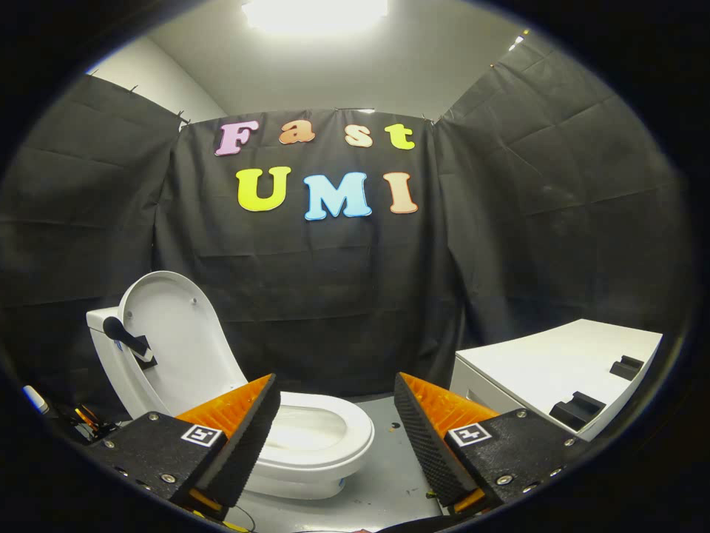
The surface at column 284, row 327 is how far from the camera?
approx. 112.9 cm
Locate the toilet lid with one point.
column 177, row 348
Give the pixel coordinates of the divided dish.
I don't see a divided dish.
